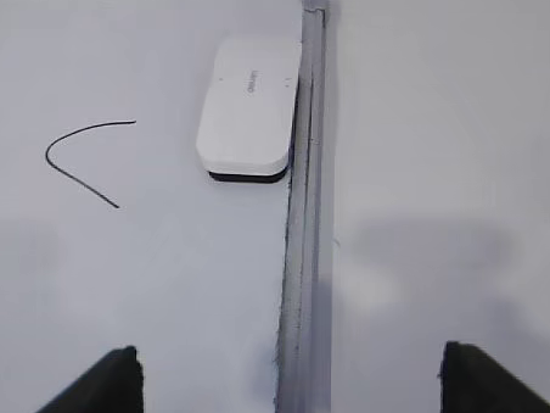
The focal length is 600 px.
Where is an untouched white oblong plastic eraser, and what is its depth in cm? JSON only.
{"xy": [245, 133], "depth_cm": 39.7}
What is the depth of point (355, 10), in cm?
51.8
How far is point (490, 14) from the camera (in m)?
0.514
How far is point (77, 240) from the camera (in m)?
0.383
